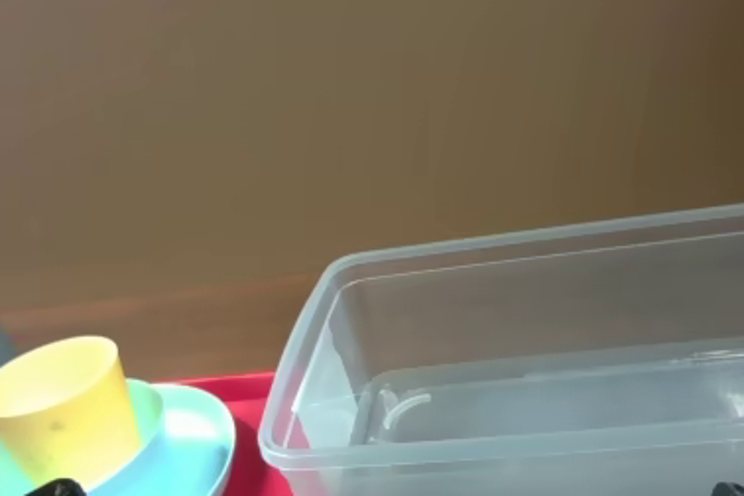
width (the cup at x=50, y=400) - 0.068 meters
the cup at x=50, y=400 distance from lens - 0.334 meters
